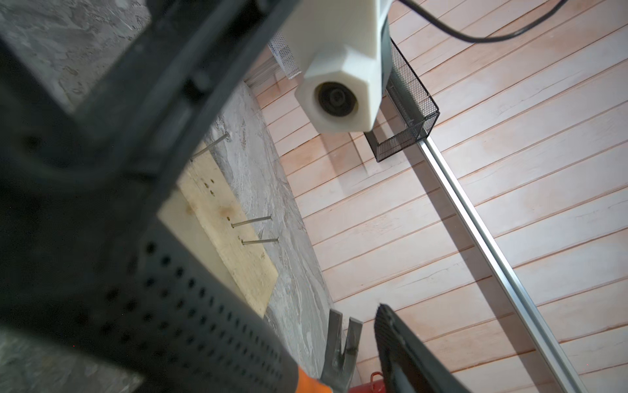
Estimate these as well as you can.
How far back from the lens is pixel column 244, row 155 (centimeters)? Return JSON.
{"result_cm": 45.4}
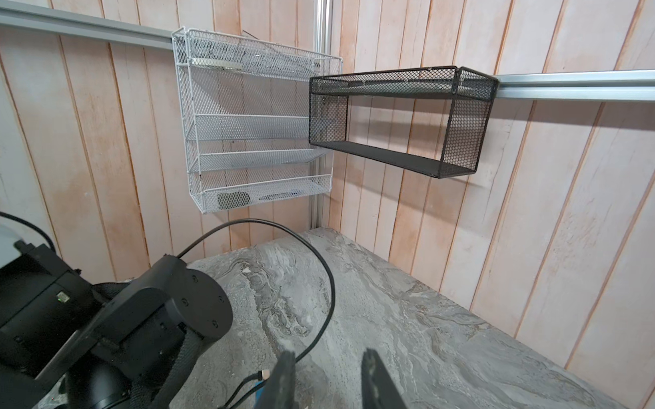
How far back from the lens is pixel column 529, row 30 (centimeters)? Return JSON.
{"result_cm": 39.7}
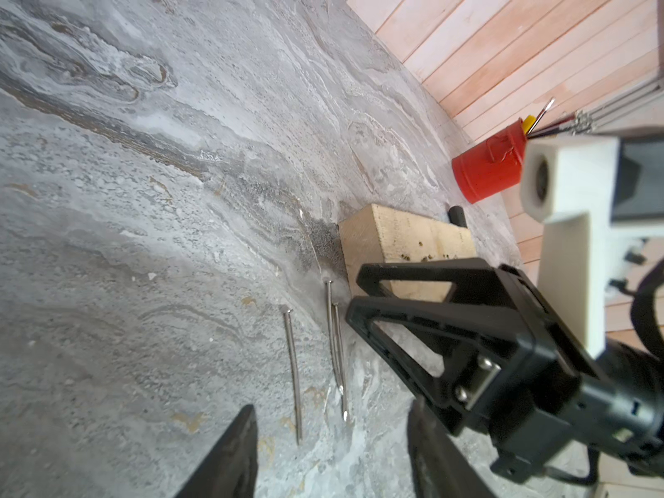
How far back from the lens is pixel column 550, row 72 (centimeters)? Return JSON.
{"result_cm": 56.2}
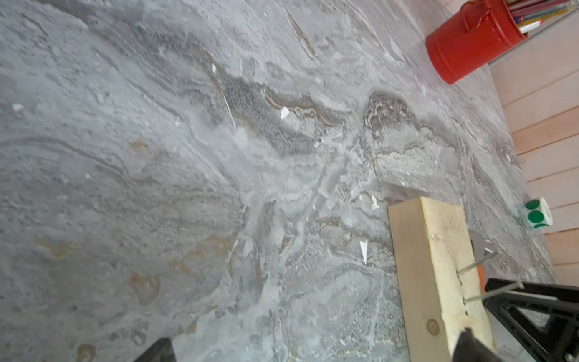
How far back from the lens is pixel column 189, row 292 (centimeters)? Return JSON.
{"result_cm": 16.1}
